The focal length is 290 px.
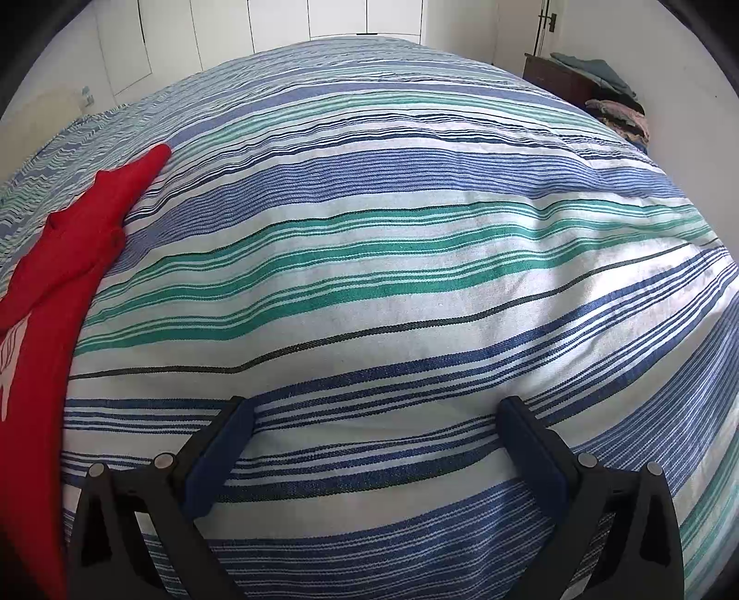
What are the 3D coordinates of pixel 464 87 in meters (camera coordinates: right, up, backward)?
(0.125, 0.313, -0.273)

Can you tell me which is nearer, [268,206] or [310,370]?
[310,370]

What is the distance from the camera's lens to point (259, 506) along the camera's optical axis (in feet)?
0.24

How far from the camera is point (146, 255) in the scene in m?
0.14

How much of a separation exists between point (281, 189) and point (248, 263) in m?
0.06

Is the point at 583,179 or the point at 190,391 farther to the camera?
the point at 583,179

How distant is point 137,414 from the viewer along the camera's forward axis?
0.09 m

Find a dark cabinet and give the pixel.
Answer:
[560, 78]

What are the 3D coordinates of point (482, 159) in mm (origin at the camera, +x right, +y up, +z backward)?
(84, 120, -178)

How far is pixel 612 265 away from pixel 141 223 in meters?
0.33

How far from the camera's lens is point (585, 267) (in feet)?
0.39

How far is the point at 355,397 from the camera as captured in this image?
3.70 inches

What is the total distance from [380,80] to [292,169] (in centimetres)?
25.1

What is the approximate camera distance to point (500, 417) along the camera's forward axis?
8.9 cm

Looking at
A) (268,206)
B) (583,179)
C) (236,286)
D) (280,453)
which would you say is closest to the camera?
(280,453)

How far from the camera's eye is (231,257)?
0.13 meters

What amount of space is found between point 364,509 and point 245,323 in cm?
8.4

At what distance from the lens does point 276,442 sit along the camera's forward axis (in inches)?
3.40
